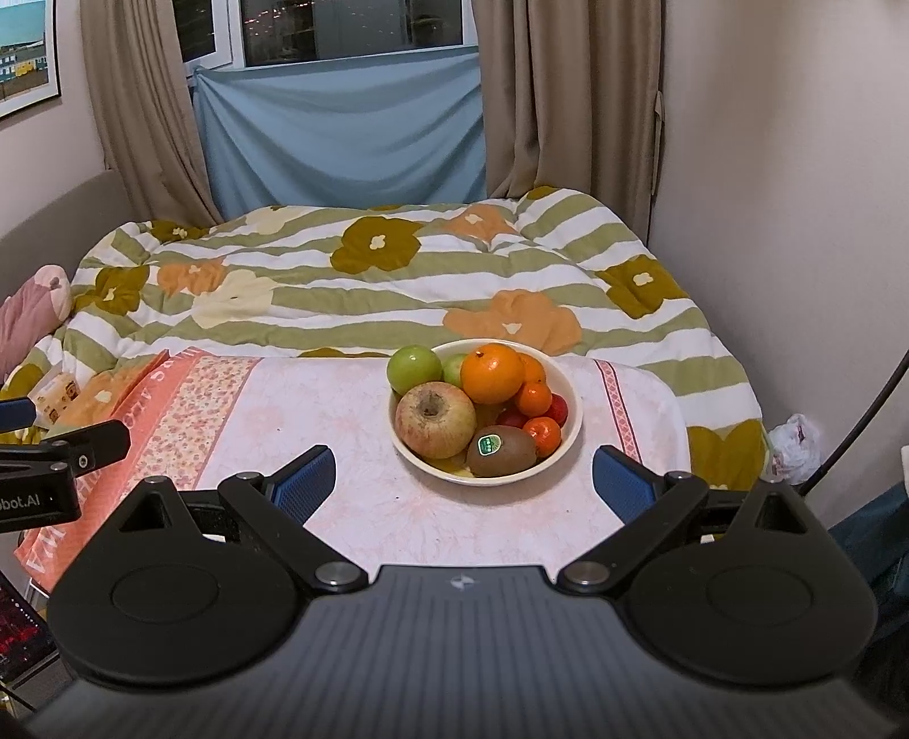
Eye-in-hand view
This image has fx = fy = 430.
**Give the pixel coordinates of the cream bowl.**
x=568, y=438

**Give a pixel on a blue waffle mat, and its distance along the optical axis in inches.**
This photo doesn't show any blue waffle mat.

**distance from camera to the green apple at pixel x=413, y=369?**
16.4 inches

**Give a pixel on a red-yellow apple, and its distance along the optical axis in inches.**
x=435, y=420, 14.4 inches

